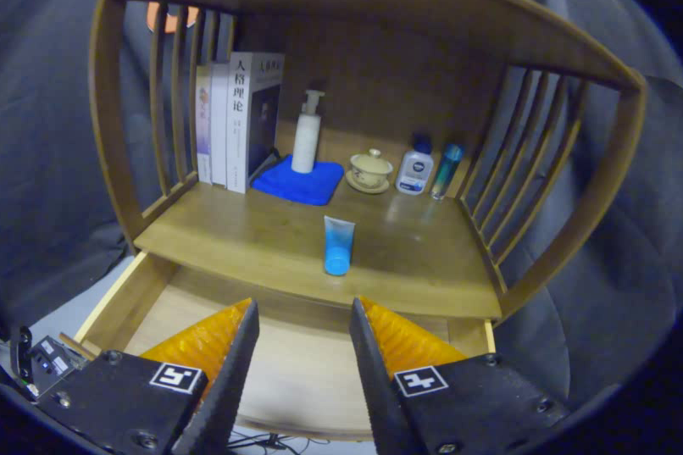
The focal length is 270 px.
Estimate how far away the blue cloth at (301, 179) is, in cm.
49.7
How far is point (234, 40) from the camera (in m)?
0.448
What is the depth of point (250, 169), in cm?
47.3
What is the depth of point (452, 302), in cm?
29.3
